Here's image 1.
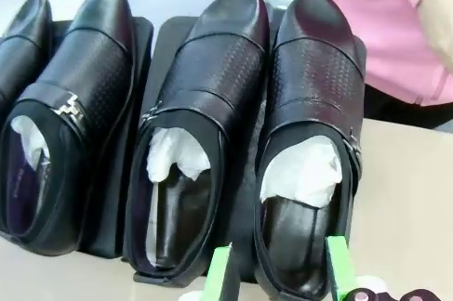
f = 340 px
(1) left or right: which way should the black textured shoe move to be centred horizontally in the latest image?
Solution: left
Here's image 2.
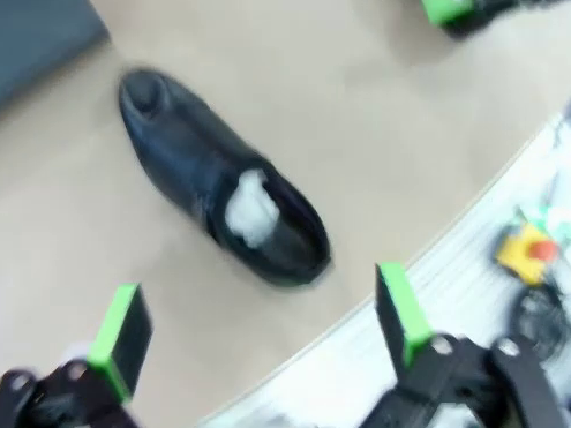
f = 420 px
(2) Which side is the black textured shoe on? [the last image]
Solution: left
